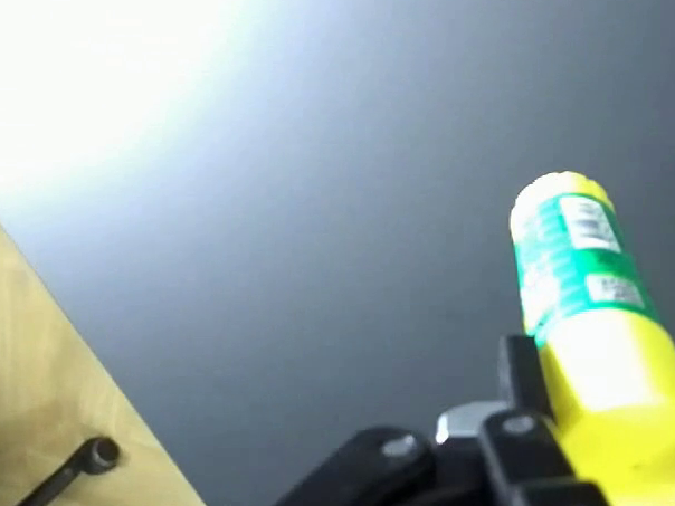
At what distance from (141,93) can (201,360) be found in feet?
0.39

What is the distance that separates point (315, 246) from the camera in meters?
0.34

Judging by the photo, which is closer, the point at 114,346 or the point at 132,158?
the point at 132,158

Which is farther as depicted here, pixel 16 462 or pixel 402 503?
pixel 16 462

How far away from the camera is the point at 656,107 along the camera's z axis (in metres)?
0.28

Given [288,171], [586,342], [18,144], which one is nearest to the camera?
[586,342]

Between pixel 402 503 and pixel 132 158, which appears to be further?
pixel 132 158

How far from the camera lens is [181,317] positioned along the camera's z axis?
374mm

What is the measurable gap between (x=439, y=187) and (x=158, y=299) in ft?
0.45

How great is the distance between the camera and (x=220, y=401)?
38.9 cm

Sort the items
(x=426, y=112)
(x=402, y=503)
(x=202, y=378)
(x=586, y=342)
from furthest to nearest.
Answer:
(x=202, y=378) → (x=426, y=112) → (x=586, y=342) → (x=402, y=503)

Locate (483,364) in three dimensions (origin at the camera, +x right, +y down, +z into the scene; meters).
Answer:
(0.062, 0.048, 0.345)

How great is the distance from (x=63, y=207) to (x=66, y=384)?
3.536 feet

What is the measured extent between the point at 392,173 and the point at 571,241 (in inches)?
5.80

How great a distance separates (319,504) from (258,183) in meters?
0.24

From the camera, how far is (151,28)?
12.68 inches

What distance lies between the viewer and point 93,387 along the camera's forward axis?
4.454 ft

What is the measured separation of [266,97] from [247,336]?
4.25 inches

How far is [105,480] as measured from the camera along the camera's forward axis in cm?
144.4

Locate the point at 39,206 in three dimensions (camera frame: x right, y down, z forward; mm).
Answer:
(-122, -19, 367)

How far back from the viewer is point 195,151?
33.8cm

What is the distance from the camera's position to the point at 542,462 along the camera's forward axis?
112mm

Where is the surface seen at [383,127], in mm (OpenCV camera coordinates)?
(18, -47, 313)
